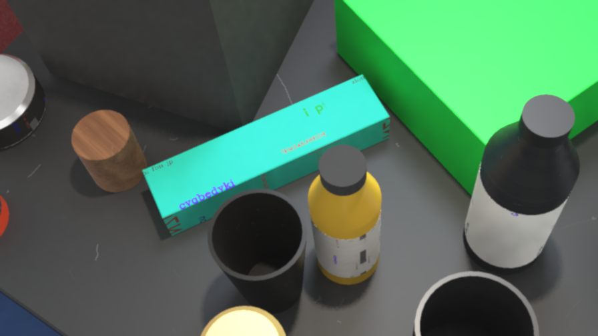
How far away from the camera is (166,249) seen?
2.070ft

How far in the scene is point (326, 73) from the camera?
0.702 meters

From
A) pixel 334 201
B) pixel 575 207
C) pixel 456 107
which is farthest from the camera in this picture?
pixel 575 207

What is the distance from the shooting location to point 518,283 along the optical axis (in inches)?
23.40

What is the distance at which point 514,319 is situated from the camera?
0.514 metres

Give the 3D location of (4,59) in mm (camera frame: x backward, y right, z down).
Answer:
(-693, -261, -97)

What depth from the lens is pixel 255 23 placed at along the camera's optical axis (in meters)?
0.617

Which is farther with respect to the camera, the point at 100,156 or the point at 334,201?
the point at 100,156

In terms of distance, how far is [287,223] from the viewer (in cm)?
55.7

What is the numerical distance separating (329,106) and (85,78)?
228 millimetres

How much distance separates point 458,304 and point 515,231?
6.5 cm

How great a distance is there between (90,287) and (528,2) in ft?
1.357

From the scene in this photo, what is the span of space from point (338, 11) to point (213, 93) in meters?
0.127

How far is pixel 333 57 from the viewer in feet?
2.330

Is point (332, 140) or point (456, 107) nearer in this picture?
point (456, 107)

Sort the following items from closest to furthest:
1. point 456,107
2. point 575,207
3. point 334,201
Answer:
point 334,201
point 456,107
point 575,207

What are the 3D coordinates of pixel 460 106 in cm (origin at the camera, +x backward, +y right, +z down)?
(-57.6, 11.9, -4.6)

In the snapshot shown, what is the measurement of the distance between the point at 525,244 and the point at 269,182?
8.13 inches

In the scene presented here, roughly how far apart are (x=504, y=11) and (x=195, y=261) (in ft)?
1.032

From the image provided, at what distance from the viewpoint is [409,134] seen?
665 mm

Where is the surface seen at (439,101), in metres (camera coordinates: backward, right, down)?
(-0.585, 0.105, -0.050)

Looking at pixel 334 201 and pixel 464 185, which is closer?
pixel 334 201

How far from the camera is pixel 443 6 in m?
0.623
